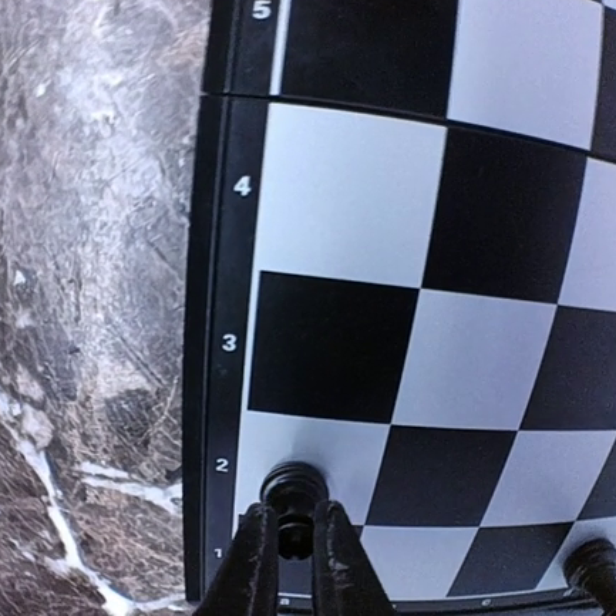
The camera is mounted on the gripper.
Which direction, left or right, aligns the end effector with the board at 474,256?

Right

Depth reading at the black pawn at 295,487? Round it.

10 cm

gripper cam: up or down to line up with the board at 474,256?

Up

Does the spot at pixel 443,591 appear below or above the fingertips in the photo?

Below

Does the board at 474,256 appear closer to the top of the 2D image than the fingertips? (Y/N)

Y

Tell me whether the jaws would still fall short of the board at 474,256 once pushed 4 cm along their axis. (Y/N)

N

